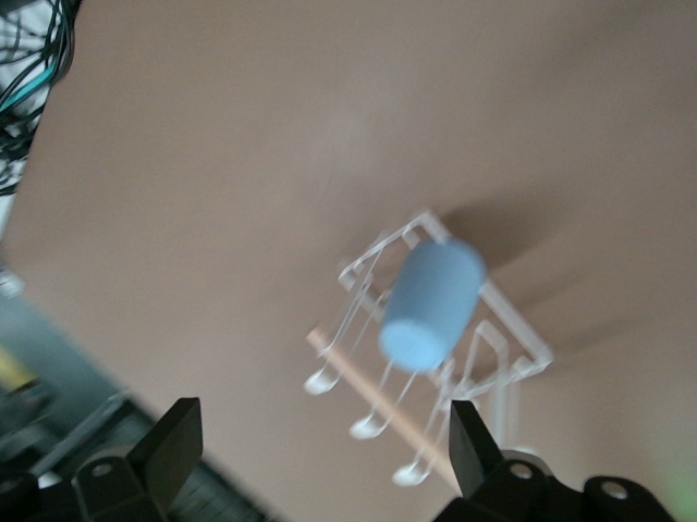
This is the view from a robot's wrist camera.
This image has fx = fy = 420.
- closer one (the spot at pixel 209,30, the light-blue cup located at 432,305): light-blue cup located at 432,305
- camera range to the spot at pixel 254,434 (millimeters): 790
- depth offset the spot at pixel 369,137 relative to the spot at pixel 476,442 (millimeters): 298
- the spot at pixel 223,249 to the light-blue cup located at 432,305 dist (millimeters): 342
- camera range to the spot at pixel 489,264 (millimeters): 448
